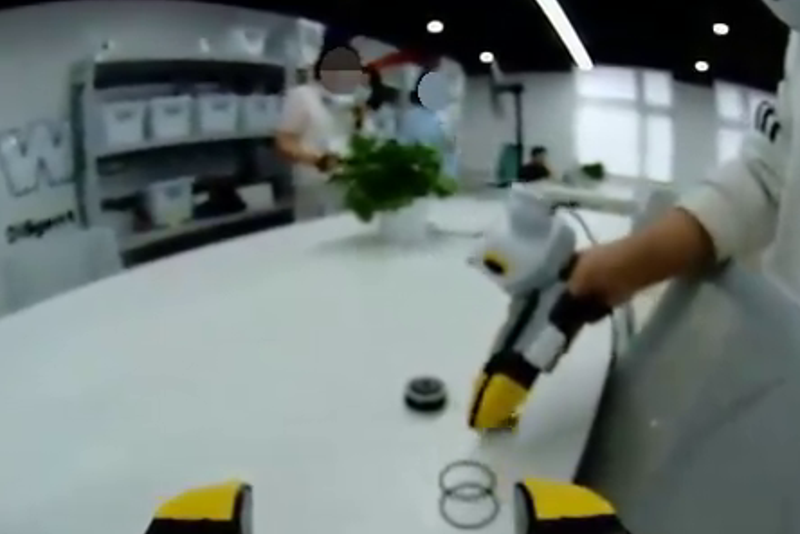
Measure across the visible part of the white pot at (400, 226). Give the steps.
True size ~ 13.5 cm
Edges: (381, 234), (427, 218)
Apparent size = sqrt((427 - 381)**2 + (234 - 218)**2) = 49 px
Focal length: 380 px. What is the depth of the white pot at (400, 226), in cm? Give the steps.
Distance = focal length * true size / apparent size = 380 * 13.5 / 49 = 104.7 cm
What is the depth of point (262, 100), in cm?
220.3
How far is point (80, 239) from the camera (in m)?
1.012
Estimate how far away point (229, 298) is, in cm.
69.9
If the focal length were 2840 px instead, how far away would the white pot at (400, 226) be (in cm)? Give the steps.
Distance = focal length * true size / apparent size = 2840 * 13.5 / 49 = 782.4 cm
